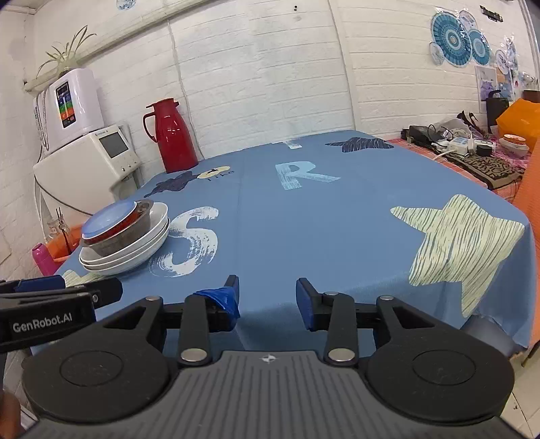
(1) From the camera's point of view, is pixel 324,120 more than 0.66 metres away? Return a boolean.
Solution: true
